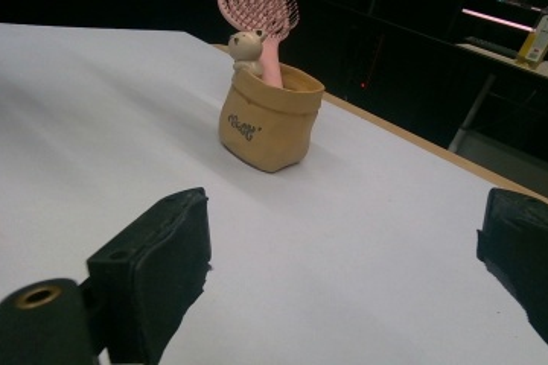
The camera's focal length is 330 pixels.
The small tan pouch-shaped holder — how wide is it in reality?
Approx. 0.08 metres
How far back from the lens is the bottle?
Approx. 1.07 metres
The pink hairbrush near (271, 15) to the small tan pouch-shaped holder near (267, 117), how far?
Approx. 0.10 metres
